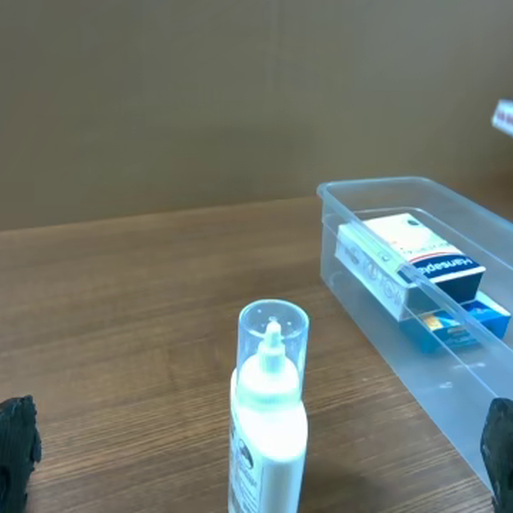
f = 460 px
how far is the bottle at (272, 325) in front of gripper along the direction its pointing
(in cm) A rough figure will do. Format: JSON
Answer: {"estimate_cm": 9}
